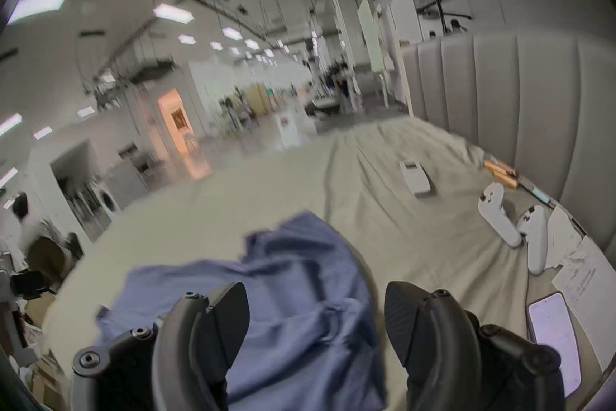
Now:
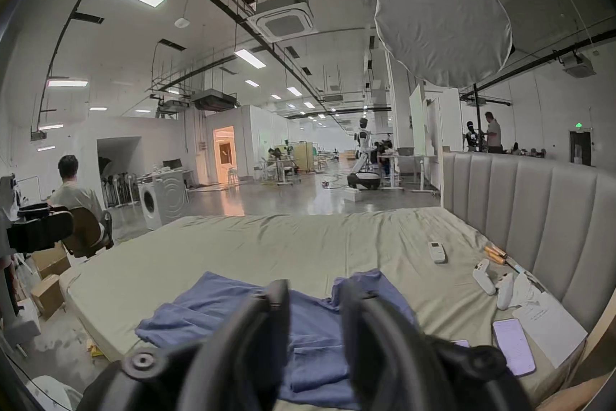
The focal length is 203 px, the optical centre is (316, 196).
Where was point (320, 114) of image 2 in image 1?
[268, 51]
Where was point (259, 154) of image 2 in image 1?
[212, 109]
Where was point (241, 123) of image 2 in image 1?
[184, 83]
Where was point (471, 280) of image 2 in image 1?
[479, 222]
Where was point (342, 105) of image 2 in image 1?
[288, 36]
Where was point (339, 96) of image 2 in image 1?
[283, 28]
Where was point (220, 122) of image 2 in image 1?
[162, 89]
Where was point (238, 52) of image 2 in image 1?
[157, 10]
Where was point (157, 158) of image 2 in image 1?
[112, 152]
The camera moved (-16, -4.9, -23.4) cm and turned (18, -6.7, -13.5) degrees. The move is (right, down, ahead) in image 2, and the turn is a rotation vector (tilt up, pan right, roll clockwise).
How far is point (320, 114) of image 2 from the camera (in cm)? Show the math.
Same point in image 1: (268, 51)
Lens distortion: too large to triangulate
Depth by eye ~ 778.0 cm
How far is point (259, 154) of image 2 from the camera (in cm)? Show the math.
Same point in image 1: (212, 109)
Lens distortion: too large to triangulate
Depth by eye ~ 751.3 cm
